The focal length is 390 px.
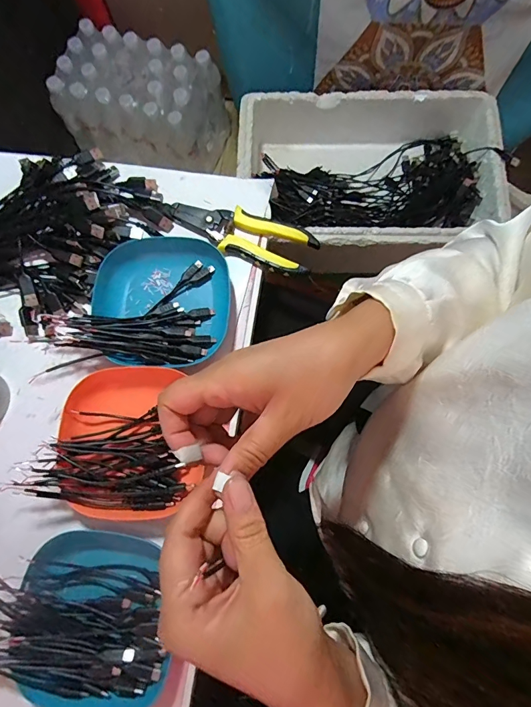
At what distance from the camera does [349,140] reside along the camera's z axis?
2.441 feet

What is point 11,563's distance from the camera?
1.132 ft

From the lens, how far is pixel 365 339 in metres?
0.24

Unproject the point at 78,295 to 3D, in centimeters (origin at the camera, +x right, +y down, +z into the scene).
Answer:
(-20.4, -6.4, 42.8)

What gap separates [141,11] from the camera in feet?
2.76

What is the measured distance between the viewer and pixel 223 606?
0.19 meters

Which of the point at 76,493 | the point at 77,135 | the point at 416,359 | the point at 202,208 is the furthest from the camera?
the point at 77,135

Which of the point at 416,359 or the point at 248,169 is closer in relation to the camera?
the point at 416,359

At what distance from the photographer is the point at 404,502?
0.28m

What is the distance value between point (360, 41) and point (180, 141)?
41.9 cm

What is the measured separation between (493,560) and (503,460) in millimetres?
54

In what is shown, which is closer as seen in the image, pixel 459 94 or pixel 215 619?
pixel 215 619

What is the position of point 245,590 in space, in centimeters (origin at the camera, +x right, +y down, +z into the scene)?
(-1.0, 11.9, 19.7)

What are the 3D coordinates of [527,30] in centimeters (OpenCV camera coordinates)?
(40.7, -50.2, 60.9)

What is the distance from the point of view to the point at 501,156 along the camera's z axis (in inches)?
24.46

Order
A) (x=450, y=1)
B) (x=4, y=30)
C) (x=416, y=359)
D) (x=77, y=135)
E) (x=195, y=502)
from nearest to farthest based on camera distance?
(x=195, y=502) < (x=416, y=359) < (x=450, y=1) < (x=4, y=30) < (x=77, y=135)

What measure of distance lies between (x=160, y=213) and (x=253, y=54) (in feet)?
1.36

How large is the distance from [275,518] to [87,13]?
3.786 ft

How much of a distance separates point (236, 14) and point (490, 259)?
0.58m

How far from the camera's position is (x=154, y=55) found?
2.812 feet

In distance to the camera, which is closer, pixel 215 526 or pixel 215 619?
pixel 215 619

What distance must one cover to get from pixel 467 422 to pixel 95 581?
0.34 meters

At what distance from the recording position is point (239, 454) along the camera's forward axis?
0.736ft
